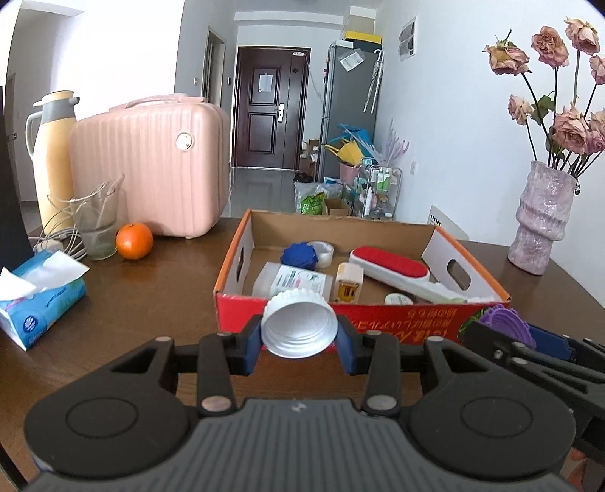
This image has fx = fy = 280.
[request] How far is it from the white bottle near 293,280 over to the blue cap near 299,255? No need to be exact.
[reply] 0.09 m.
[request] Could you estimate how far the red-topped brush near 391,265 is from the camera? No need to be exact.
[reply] 0.39 m.
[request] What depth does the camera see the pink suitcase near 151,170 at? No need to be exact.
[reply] 0.41 m.
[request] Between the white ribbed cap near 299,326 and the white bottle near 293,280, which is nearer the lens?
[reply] The white ribbed cap.
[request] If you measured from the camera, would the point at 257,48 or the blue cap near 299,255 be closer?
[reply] The blue cap near 299,255.
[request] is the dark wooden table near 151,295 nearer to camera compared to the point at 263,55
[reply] Yep.
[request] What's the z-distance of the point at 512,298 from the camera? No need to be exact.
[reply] 0.40 m.
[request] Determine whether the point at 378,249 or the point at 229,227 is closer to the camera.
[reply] The point at 378,249.
